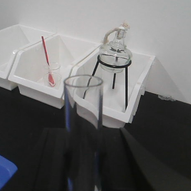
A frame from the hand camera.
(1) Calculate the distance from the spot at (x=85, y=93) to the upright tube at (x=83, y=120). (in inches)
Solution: Roughly 0.5 in.
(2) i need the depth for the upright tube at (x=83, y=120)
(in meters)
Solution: Roughly 0.094 m.
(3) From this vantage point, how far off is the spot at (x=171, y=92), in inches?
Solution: Roughly 23.5 in.
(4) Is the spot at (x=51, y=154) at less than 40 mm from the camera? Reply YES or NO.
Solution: NO.
